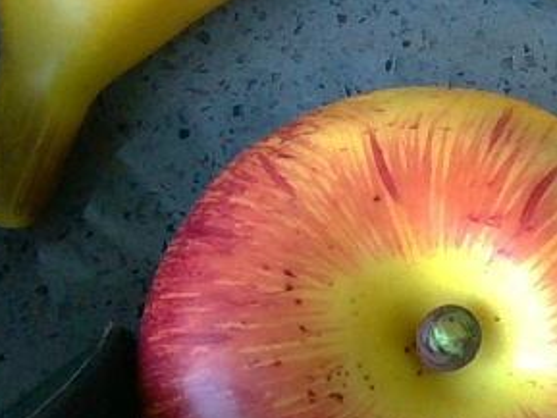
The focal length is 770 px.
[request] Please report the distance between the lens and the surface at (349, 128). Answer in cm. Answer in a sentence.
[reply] The surface at (349, 128) has a depth from the camera of 9.0 cm.
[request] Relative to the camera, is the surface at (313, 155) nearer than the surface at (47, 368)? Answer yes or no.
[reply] Yes.
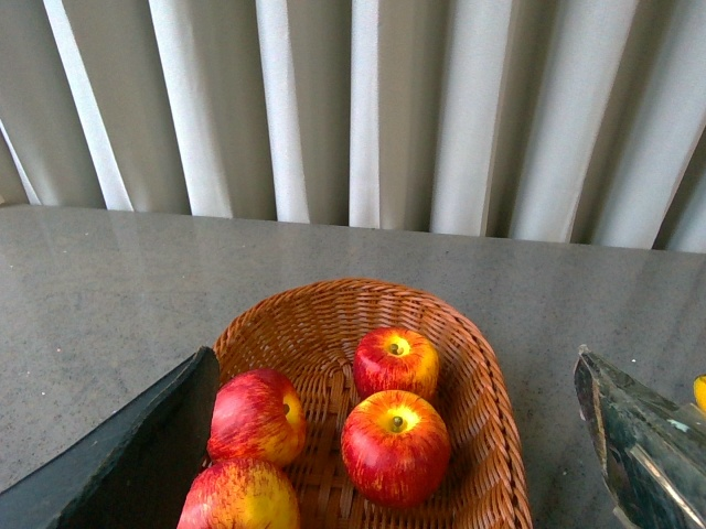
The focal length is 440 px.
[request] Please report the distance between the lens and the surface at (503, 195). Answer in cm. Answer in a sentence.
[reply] The surface at (503, 195) has a depth from the camera of 68.0 cm.
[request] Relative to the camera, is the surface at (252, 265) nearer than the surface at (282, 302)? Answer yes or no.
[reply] No.
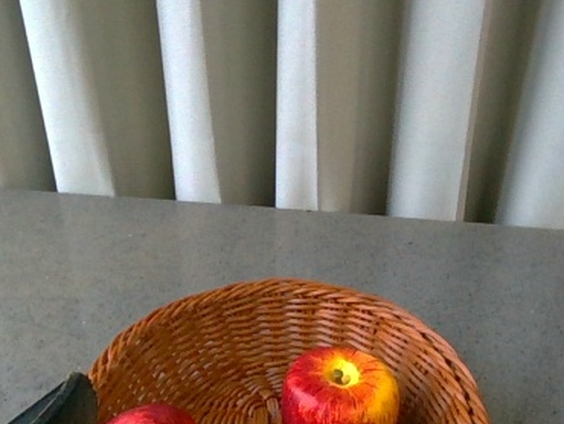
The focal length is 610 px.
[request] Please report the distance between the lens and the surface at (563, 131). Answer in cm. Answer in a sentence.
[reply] The surface at (563, 131) has a depth from the camera of 62.7 cm.
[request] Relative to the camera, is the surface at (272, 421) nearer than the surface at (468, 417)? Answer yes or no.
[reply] No.
